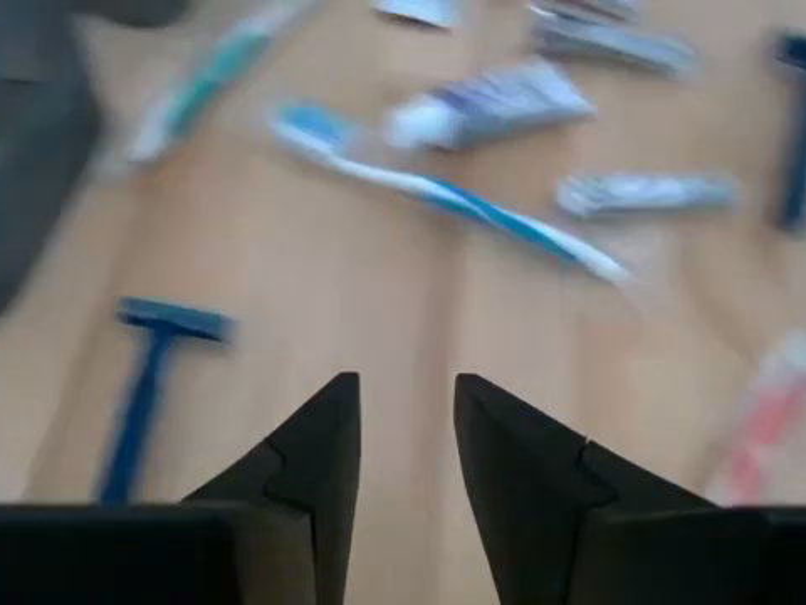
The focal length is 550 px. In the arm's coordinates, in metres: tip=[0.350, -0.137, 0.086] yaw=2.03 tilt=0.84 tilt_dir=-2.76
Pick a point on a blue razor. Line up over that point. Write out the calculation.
Blue razor: at (146, 385)
Where the gripper would land: (369, 484)
Gap right in the image ≈ -0.080 m
Gap up in the image ≈ 0.033 m
Image right, in the arm's axes = (cos(yaw), sin(yaw)) = (cos(2.03), sin(2.03)) = (-0.443, 0.896)
Image up, in the arm's axes = (-sin(yaw), cos(yaw)) = (-0.896, -0.443)
Move = gap right * image right + gap up * image up = -0.080 * (-0.443, 0.896) + 0.033 * (-0.896, -0.443) = (0.006, -0.086) m
New position = tip + move = (0.350, -0.137) + (0.006, -0.086) = (0.356, -0.223) m
Distance to move = sqrt(0.006^2 + (-0.086)^2) = 0.086 m
Lined up already (within 0.02 m)? 0.086 >= 0.02, so no
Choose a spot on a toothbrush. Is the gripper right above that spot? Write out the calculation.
Toothbrush: at (444, 190)
Where the gripper would land: (369, 484)
Gap right in the image ≈ 0.030 m
Gap up in the image ≈ 0.115 m
Image right, in the arm's axes = (cos(yaw), sin(yaw)) = (cos(2.03), sin(2.03)) = (-0.443, 0.896)
Image up, in the arm's axes = (-sin(yaw), cos(yaw)) = (-0.896, -0.443)
Move = gap right * image right + gap up * image up = 0.030 * (-0.443, 0.896) + 0.115 * (-0.896, -0.443) = (-0.116, -0.024) m
New position = tip + move = (0.350, -0.137) + (-0.116, -0.024) = (0.234, -0.161) m
Distance to move = sqrt((-0.116)^2 + (-0.024)^2) = 0.118 m
Lined up (within 0.02 m)? 0.118 >= 0.02, so no
